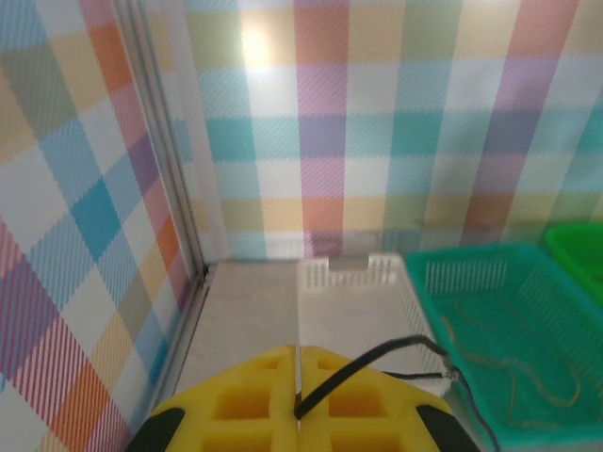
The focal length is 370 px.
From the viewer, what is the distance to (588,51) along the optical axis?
0.598 meters

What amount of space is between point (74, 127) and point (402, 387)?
51.6 centimetres

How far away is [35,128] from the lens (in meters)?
0.394

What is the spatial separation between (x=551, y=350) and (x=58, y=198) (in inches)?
30.83

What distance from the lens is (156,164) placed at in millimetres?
698

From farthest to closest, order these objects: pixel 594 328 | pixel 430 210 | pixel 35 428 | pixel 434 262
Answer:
pixel 430 210, pixel 434 262, pixel 594 328, pixel 35 428

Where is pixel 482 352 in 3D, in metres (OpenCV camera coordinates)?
(0.322, 0.216, 0.633)

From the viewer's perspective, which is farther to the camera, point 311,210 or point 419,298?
point 311,210

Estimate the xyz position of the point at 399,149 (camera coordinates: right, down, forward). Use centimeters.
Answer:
(19.9, -15.0, 70.9)

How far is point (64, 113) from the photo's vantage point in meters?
0.441

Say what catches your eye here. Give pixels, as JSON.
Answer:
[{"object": "black cable", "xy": [377, 356]}]

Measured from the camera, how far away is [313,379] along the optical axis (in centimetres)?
7.4

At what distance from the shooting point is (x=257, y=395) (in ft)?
0.234

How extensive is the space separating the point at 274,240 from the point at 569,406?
595mm

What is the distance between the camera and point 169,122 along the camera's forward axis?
683 millimetres

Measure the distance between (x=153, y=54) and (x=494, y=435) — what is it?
739 mm

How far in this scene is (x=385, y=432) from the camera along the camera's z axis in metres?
0.058

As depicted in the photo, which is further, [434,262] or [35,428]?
[434,262]
